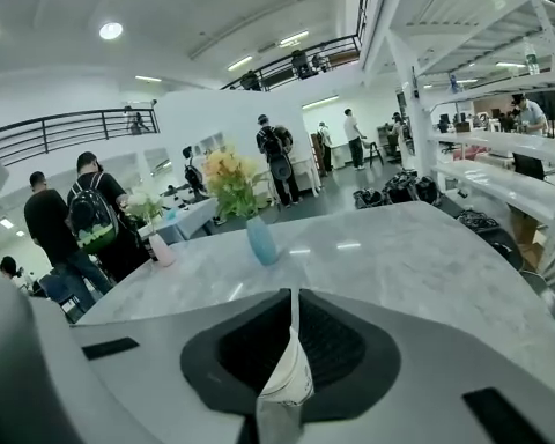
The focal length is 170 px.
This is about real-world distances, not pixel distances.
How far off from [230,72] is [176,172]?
155.16 inches

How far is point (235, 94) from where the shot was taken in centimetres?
320.1

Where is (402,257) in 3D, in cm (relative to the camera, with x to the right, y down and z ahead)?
(23.7, 7.2, 28.4)

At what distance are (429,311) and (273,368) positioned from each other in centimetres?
22.8

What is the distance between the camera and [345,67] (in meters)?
3.316

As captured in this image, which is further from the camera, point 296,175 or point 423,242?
point 296,175

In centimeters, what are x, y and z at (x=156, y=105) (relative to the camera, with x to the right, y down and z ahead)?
(-333.3, -300.7, 365.0)

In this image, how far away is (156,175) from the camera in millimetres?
4020

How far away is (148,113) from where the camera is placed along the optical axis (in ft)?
12.319

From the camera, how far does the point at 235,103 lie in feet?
10.707

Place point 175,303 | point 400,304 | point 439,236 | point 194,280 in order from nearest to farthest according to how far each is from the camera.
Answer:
point 400,304
point 439,236
point 175,303
point 194,280

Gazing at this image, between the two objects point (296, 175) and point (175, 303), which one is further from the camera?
point (296, 175)

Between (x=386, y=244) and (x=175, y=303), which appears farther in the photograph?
(x=175, y=303)

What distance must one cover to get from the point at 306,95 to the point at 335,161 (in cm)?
207.3

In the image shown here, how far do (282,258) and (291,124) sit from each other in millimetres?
3519

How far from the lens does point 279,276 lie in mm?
377

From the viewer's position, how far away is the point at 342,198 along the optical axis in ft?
9.030

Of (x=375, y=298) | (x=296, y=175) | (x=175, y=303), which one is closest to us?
(x=375, y=298)

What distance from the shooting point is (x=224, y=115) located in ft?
11.061

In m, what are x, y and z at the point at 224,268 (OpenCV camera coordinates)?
(-0.147, 0.131, 0.480)

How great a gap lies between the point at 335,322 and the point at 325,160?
202.75 inches

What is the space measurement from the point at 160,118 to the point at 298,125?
12.057 ft

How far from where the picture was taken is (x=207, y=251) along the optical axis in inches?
24.80
